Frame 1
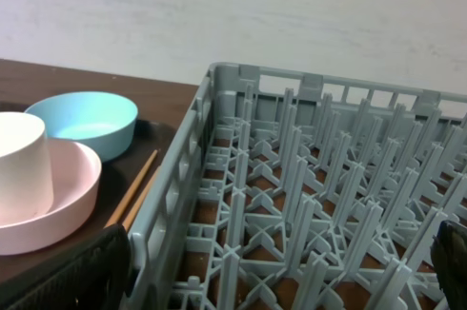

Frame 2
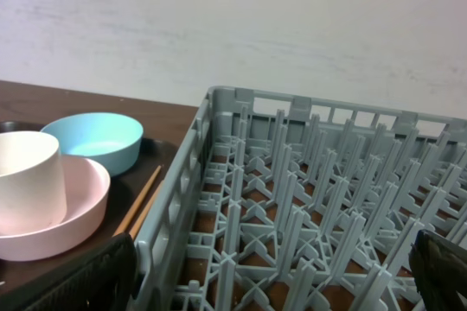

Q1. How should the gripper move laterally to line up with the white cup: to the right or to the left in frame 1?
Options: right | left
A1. left

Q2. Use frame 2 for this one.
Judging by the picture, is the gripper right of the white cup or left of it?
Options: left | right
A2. right

